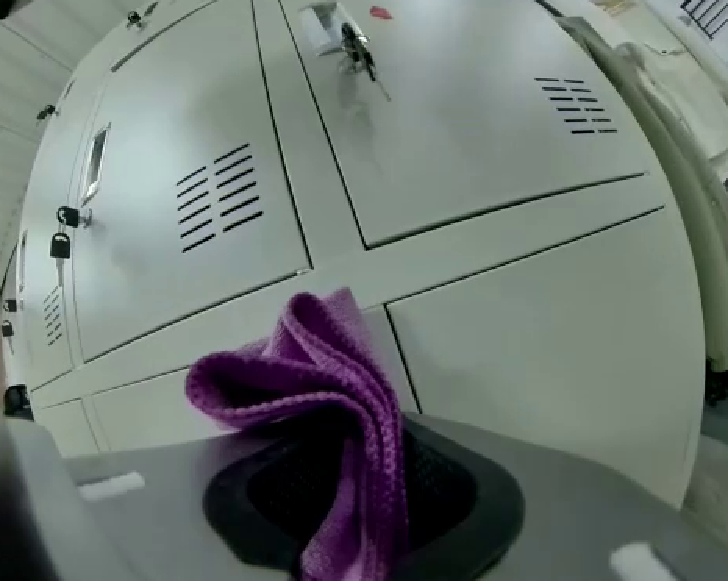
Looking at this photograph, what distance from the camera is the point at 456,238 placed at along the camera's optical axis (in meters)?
0.124

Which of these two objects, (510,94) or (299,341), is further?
(510,94)

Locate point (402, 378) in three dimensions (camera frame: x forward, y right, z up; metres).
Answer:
(0.122, 0.021, -0.048)

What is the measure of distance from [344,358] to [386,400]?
0.076 feet

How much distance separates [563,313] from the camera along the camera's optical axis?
11.6cm

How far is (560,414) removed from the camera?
0.112 metres

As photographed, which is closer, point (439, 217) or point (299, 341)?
point (299, 341)

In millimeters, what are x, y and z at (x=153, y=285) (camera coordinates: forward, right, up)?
(141, -153, 5)

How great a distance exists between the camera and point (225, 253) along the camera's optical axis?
0.446ft

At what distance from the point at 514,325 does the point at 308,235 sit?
0.422ft

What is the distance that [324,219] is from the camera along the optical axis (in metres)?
0.132

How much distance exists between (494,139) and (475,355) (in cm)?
13.6

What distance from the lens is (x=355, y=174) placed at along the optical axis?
0.433 ft

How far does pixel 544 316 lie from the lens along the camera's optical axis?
11.7 centimetres

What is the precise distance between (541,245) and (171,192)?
25.7 centimetres

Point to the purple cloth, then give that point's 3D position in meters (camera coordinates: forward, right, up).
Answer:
(322, 400), at (0.075, -0.014, -0.037)

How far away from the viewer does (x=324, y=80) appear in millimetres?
139

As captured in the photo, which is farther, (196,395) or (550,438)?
(550,438)
